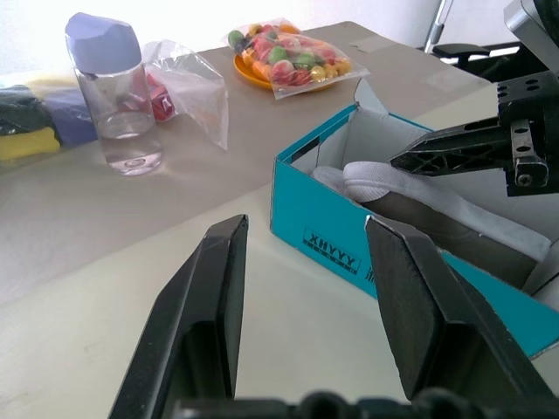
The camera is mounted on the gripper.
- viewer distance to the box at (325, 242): 11.1 inches
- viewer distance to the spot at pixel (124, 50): 12.1 inches
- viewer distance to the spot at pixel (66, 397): 9.1 inches
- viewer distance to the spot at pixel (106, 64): 12.2 inches
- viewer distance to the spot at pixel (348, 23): 33.2 inches
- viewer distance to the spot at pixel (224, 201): 14.7 inches
